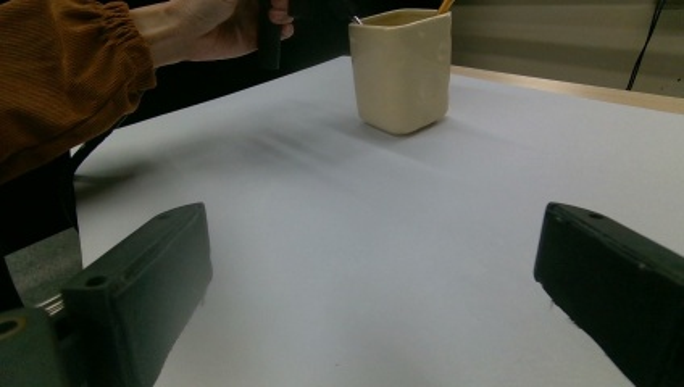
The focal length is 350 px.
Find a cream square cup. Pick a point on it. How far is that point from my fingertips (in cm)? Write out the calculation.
Where the fingertips would meet: at (369, 213), depth ≈ 11.2 cm
Cream square cup: at (400, 42), depth ≈ 31.6 cm
Ahead = object depth − fingertip depth = 31.6 − 11.2 = 20.4 cm
Right of the fingertips ≈ 4.5 cm
Down from the fingertips ≈ -14.2 cm
Total distance = √(ahead² + right² + down²) = √(20.4² + 4.5² + (-14.2)²) = 25.3 cm
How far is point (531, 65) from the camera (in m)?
1.425
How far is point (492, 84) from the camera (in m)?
0.463
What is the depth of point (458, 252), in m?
0.227
